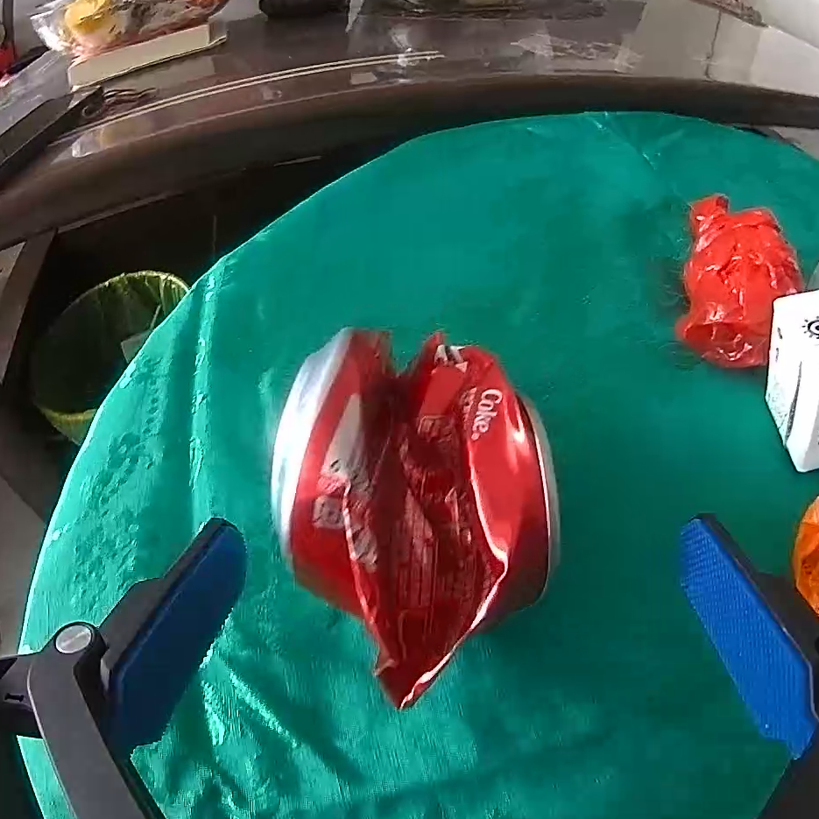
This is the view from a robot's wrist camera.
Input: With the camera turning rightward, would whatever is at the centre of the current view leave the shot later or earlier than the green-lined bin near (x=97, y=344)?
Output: Later.
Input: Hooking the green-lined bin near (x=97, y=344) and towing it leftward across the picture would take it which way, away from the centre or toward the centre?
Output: Away from the centre.
